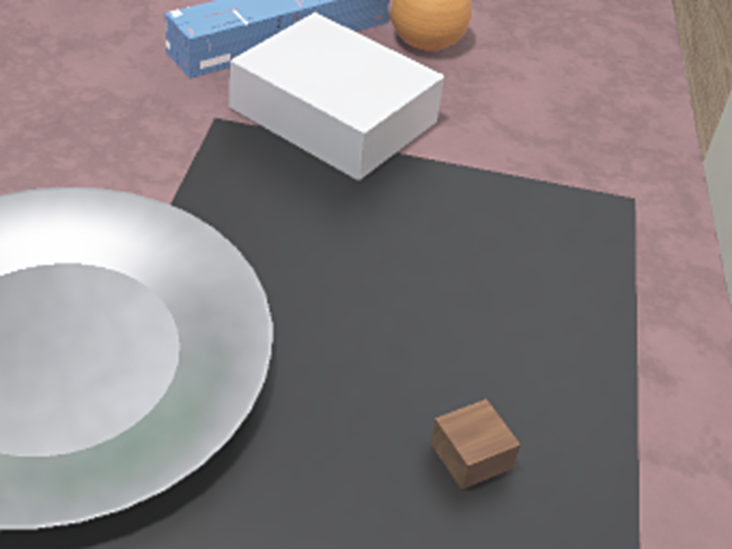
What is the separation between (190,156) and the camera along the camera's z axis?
77.7 centimetres

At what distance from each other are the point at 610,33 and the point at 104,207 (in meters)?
0.504

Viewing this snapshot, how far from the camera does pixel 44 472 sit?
1.848 feet

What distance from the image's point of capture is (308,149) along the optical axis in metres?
0.788

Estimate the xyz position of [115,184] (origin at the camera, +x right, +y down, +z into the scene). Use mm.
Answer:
(-178, -64, 746)

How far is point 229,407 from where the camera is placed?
0.593 metres

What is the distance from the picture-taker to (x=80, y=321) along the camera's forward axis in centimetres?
64.5

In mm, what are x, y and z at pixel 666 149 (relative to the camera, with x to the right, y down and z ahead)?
(235, -98, 840)

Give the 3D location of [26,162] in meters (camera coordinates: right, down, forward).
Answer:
(-0.245, -0.080, 0.753)

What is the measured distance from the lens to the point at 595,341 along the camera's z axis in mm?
683

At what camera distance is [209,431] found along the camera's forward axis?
1.906 ft

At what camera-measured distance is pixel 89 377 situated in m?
0.615

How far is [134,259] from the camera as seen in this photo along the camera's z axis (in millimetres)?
682

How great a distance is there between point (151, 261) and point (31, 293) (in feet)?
0.253
